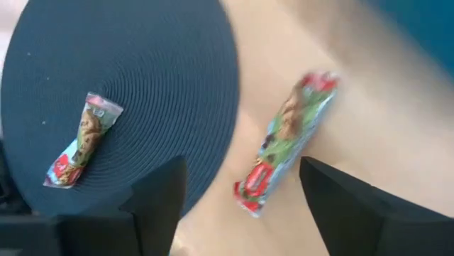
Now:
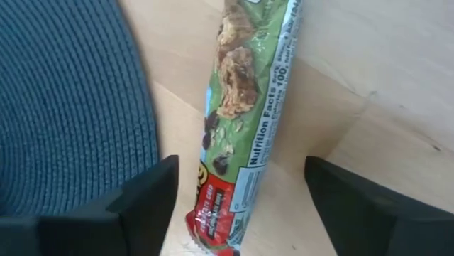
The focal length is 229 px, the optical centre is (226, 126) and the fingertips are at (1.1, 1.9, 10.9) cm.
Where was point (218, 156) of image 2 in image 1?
[271, 154]
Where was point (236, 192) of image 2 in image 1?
[274, 173]
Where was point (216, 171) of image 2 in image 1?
[267, 160]
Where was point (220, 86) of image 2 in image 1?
[281, 123]
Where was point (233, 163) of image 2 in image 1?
[277, 159]
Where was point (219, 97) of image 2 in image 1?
[279, 128]
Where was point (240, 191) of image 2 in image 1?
[276, 174]
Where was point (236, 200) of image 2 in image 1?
[273, 177]
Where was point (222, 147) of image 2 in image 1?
[274, 150]
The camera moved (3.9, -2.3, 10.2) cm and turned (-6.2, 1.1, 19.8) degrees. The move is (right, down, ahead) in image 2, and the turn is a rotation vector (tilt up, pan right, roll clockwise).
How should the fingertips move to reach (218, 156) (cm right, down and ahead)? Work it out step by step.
Same point in image 1: (271, 154)
Lens distortion: small
Corrected for the turn = (271, 154) rotated by (6.2, -1.1, -19.8) degrees = (269, 114)
Shift in x = 269 − 218 = 51 px
Pixels from centre = 269 − 226 = 43 px
Depth = (focal length × move right − pixels from centre × move ahead) ÷ shift = (229 × 3.9 − 43 × 10.2) ÷ 51 = (893.1 − 438.6) ÷ 51 = 454.5 ÷ 51 = 8.9 cm
Right of the camera = (x − centre x) × depth ÷ focal length = (218 − 226) × 8.9 ÷ 229 = -0.3 cm
Down from the camera = (y − centre y) × depth ÷ focal length = (156 − 126) × 8.9 ÷ 229 = 1.2 cm
From the fingertips = (right, down, depth) − fingertips = (-0.3, 1.2, 8.9) − (1.1, 1.9, 10.9) = (-1.4, -0.7, -2.0) cm
Between the fingers? maybe
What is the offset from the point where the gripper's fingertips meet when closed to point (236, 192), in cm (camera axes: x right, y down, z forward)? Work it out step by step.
Same point in image 1: (274, 173)
Lens distortion: small
Corrected for the turn = (274, 173) rotated by (6.2, -1.1, -19.8) degrees = (278, 130)
Shift in y = 130 − 192 = -62 px
Pixels from centre = 130 − 126 = 4 px
Depth = (focal length × move down − pixels from centre × move ahead) ÷ shift = (229 × (-2.3) − 4 × 10.2) ÷ (-62) = (-526.7 − 40.8) ÷ (-62) = -567.5 ÷ (-62) = 9.2 cm
Right of the camera = (x − centre x) × depth ÷ focal length = (236 − 226) × 9.2 ÷ 229 = 0.4 cm
Down from the camera = (y − centre y) × depth ÷ focal length = (192 − 126) × 9.2 ÷ 229 = 2.7 cm
From the fingertips = (right, down, depth) − fingertips = (0.4, 2.7, 9.2) − (1.1, 1.9, 10.9) = (-0.7, 0.8, -1.7) cm
Between the fingers? yes
